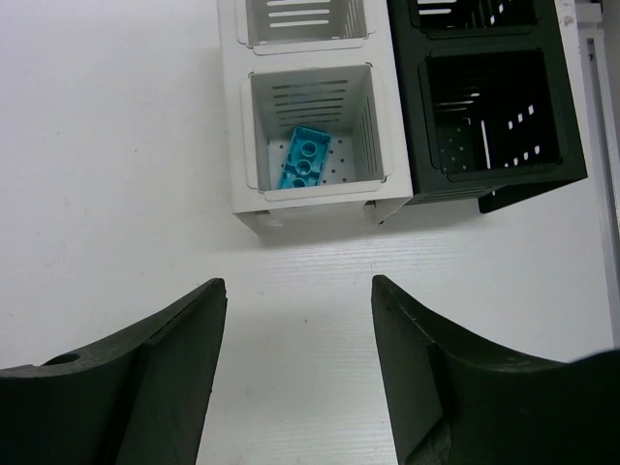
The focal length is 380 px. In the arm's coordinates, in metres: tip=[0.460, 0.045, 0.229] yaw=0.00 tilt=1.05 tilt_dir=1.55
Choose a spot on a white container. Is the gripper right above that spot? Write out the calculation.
White container: pixel (308, 81)
Spot straight below the gripper: (302, 295)
Gap right in the image ≈ 0.006 m
Gap up in the image ≈ 0.134 m
Image right, in the arm's axes = (cos(yaw), sin(yaw)) = (cos(0.00), sin(0.00)) = (1.000, 0.000)
Image up, in the arm's axes = (-sin(yaw), cos(yaw)) = (0.000, 1.000)
Move = gap right · image right + gap up · image up = 0.006 · (1.000, 0.000) + 0.134 · (0.000, 1.000) = (0.006, 0.134) m
Goal = tip + move = (0.460, 0.045) + (0.006, 0.134) = (0.466, 0.179) m
Distance to move = √(0.006² + 0.134²) = 0.134 m
Lined up (within 0.02 m)? 0.134 ≥ 0.02, so no
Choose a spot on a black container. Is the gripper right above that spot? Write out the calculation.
Black container: pixel (491, 128)
Spot straight below the gripper: (302, 295)
Gap right in the image ≈ 0.156 m
Gap up in the image ≈ 0.132 m
Image right, in the arm's axes = (cos(yaw), sin(yaw)) = (cos(0.00), sin(0.00)) = (1.000, 0.000)
Image up, in the arm's axes = (-sin(yaw), cos(yaw)) = (0.000, 1.000)
Move = gap right · image right + gap up · image up = 0.156 · (1.000, 0.000) + 0.132 · (0.000, 1.000) = (0.156, 0.132) m
Goal = tip + move = (0.460, 0.045) + (0.156, 0.132) = (0.616, 0.177) m
Distance to move = √(0.156² + 0.132²) = 0.204 m
Lined up (within 0.02 m)? 0.204 ≥ 0.02, so no
